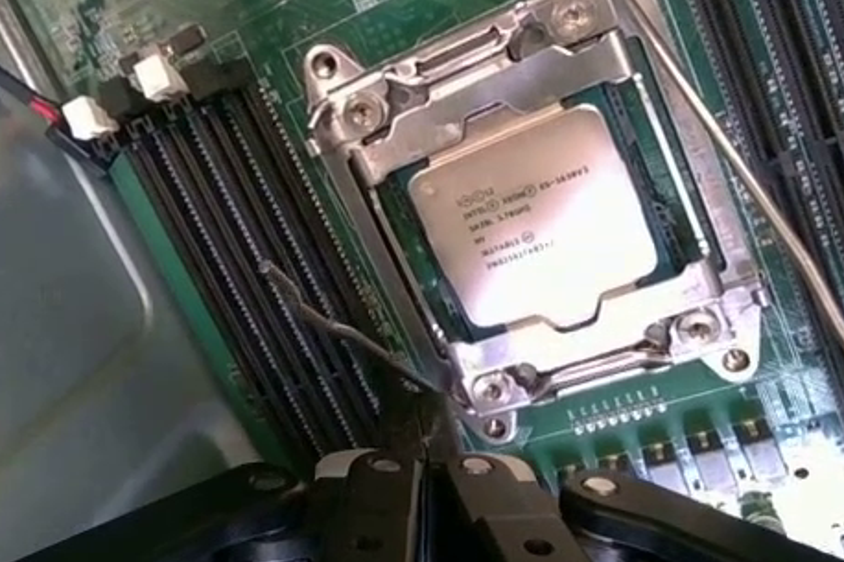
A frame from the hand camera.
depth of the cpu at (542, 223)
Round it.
About 15 centimetres.
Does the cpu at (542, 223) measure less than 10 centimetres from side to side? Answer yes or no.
Yes.
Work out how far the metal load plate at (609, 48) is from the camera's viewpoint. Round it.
The camera is 14 centimetres from the metal load plate at (609, 48).
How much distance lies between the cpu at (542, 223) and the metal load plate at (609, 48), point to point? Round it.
Roughly 4 centimetres.
